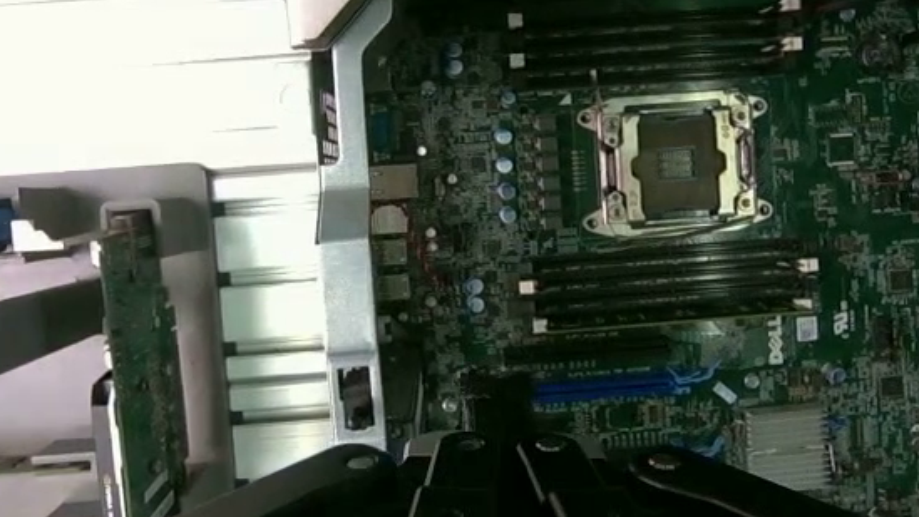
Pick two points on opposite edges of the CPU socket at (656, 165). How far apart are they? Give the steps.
True size: about 8.3 cm
Endpoints: (599, 169), (753, 159)
Size in the image = sqrt((753 - 599)^2 + (169 - 159)^2) = 154 px
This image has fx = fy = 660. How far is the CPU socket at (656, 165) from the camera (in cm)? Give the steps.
Distance = focal length * true size / size in the image = 660 * 8.3 / 154 = 35.6 cm
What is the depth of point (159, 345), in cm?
33.0
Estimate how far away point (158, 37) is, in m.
0.364
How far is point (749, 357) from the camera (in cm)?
35.7
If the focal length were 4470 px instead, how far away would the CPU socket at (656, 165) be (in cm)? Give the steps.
Distance = focal length * true size / size in the image = 4470 * 8.3 / 154 = 240.9 cm
